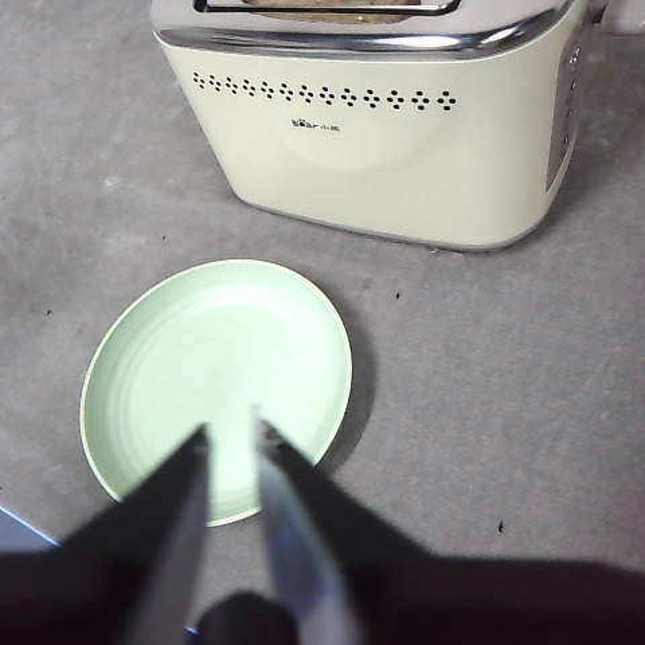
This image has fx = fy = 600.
Determine the axial distance between the fingertips and the plate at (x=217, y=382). Roughly is fine. 27 cm
For the next grasp on the plate, shift left or shift right? Left
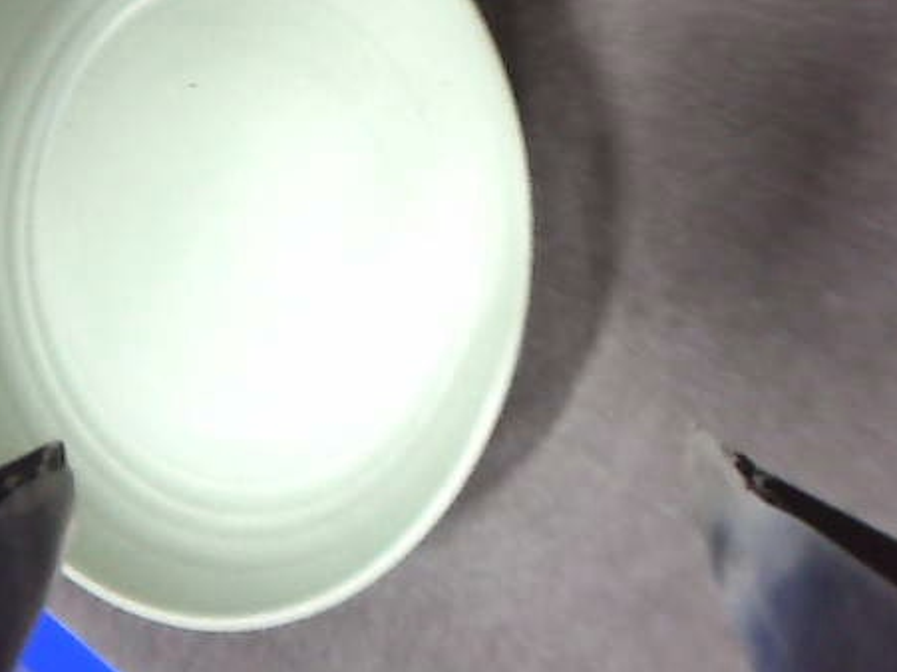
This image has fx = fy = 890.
Determine the axial distance between the fingertips and the plate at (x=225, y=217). Roughly is fine. 12 cm
For the next grasp on the plate, shift left or shift right? Left
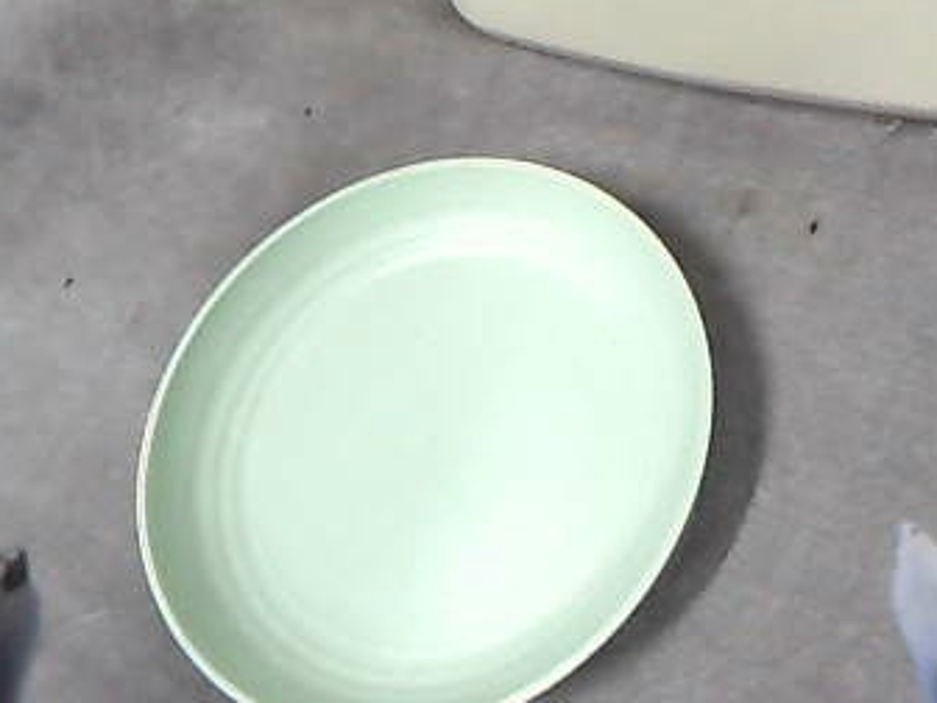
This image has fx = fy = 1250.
Determine the axial distance between the fingertips and the plate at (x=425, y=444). Roughly is fine. 26 cm
For the next grasp on the plate, shift left or shift right? Left
